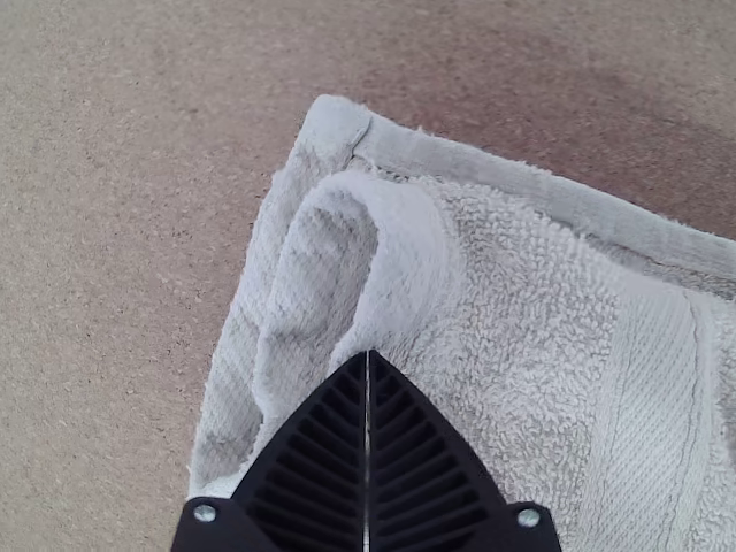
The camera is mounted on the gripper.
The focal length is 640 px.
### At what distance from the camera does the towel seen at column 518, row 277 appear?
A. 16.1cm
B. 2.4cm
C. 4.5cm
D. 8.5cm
A

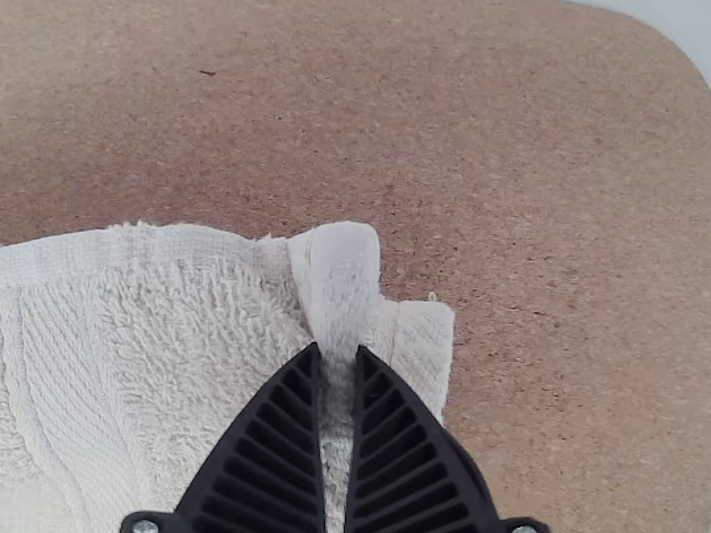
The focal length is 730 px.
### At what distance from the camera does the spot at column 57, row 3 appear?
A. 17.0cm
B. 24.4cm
B

